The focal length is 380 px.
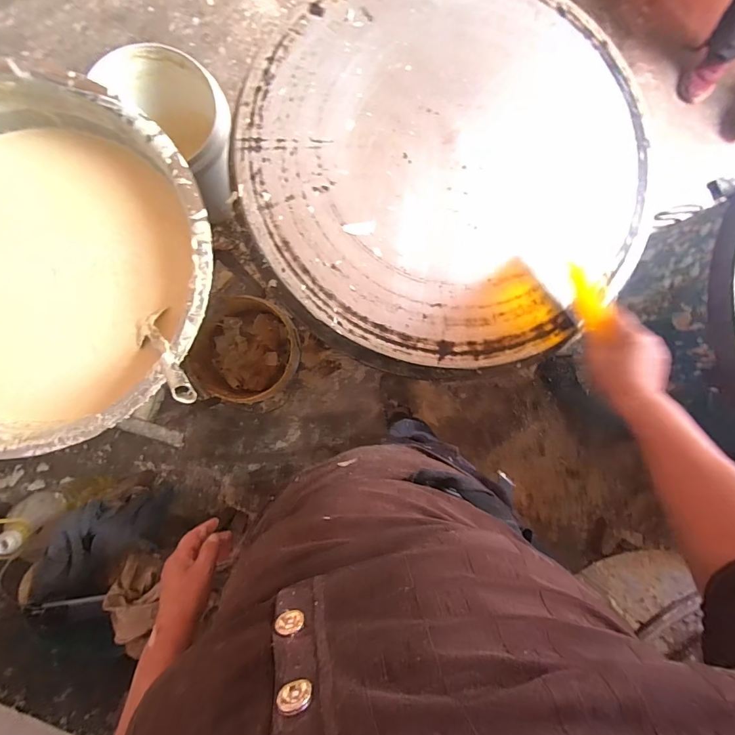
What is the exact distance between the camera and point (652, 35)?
1.390 m

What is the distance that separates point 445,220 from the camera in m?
0.544

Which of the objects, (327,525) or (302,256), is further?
(302,256)

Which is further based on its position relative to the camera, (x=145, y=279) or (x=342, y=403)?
(x=342, y=403)

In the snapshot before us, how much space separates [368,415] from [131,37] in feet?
4.670

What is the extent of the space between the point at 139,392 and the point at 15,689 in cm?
63.6

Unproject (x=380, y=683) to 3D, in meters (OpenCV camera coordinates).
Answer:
(0.006, 0.130, 0.164)

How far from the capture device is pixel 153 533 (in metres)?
0.909

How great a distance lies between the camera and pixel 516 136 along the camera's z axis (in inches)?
21.81

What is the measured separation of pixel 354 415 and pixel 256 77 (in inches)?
36.25

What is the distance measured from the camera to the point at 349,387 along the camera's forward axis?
1.254m

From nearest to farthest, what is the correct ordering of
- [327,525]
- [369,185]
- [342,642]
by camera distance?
[342,642]
[327,525]
[369,185]

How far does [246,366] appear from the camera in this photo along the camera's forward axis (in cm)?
107.5

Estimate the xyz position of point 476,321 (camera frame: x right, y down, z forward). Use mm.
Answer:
(158, -68, 548)

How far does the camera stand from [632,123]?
573mm

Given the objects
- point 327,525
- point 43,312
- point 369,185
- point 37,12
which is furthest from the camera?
point 37,12

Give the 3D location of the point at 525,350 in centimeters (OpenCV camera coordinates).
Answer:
(23.3, -2.8, 55.6)

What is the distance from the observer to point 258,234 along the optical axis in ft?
1.755

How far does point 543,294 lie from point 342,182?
33.5cm

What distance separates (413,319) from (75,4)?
1.623 metres

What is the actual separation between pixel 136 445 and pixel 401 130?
46.76 inches

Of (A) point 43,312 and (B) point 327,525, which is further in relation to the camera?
(A) point 43,312

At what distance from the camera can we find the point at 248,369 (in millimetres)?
1078
